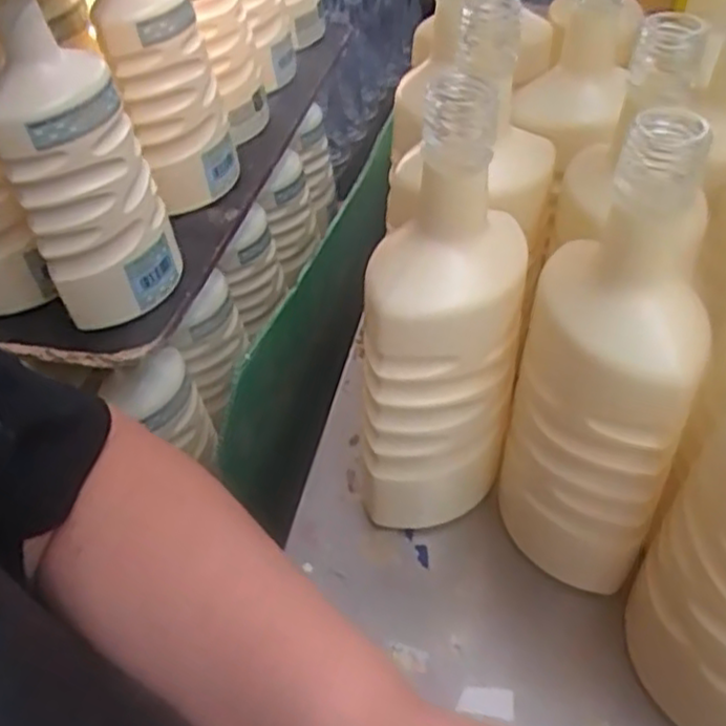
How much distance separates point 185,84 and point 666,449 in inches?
17.92

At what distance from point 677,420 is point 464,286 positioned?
106mm

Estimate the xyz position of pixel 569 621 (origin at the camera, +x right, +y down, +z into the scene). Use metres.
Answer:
(0.115, 0.144, 0.418)

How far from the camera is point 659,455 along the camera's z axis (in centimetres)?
33.2

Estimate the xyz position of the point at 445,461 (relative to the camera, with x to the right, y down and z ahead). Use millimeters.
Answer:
(44, 53, 406)

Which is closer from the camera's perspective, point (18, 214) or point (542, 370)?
point (542, 370)

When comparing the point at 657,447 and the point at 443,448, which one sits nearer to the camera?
the point at 657,447

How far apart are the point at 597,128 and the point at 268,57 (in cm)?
42.1

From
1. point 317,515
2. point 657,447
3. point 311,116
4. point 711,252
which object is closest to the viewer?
point 657,447

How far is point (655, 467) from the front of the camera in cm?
33.7

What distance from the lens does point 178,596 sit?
0.946 feet

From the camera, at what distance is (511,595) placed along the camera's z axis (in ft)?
1.409

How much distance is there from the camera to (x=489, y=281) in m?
0.342

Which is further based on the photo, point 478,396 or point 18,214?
point 18,214

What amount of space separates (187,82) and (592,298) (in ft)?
1.335

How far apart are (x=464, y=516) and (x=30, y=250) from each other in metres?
0.361

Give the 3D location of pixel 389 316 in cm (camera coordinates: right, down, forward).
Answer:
(1.2, -2.1, 34.4)

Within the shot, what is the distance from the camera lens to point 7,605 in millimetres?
269

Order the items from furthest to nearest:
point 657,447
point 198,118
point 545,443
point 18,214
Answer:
point 198,118, point 18,214, point 545,443, point 657,447

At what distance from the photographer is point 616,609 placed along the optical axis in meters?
0.413

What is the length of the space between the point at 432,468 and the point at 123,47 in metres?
0.382

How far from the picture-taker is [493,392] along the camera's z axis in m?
0.397

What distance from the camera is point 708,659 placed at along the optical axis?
32.5 centimetres
